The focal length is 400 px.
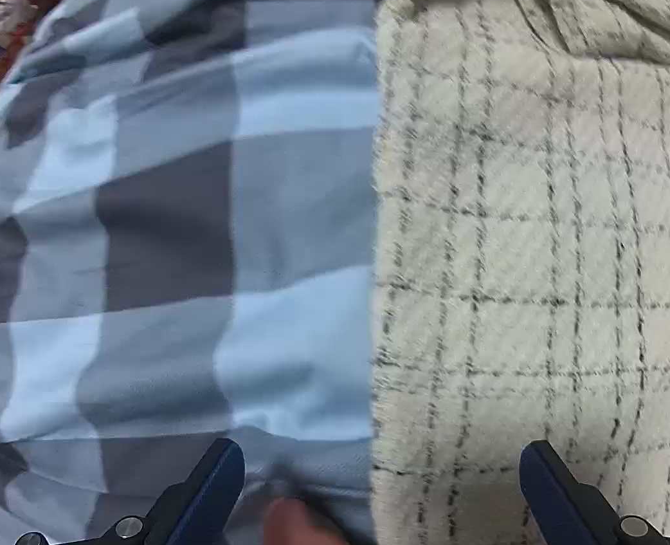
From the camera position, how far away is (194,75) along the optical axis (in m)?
0.180

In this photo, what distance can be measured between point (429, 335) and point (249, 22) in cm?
19.6

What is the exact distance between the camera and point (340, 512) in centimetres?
12.1

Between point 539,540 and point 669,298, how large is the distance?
113mm

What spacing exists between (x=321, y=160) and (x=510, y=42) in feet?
0.342

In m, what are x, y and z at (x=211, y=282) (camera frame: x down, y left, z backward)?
(0.003, 0.051, -0.158)

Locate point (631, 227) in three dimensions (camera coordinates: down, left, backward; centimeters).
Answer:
(-2.4, -12.2, -13.1)

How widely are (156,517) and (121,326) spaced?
11.1cm

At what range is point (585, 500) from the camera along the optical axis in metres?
0.064

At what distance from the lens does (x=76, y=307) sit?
0.165 m

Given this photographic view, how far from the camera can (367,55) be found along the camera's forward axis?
16.7 cm

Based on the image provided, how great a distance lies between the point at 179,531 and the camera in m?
0.064

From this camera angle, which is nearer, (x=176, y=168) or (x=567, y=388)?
(x=567, y=388)

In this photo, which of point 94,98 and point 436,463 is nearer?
point 436,463

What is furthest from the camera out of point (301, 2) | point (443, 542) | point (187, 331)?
point (301, 2)

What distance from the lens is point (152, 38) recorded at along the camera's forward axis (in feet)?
0.669

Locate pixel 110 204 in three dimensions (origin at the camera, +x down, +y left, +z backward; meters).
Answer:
(-0.036, 0.110, -0.170)

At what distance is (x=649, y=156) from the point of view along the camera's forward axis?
0.137m

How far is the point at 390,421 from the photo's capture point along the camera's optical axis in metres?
0.116

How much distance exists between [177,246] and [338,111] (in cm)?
9.1

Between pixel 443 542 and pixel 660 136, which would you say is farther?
pixel 660 136

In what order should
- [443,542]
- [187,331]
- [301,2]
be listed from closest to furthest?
[443,542]
[187,331]
[301,2]

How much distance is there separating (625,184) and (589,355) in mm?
80
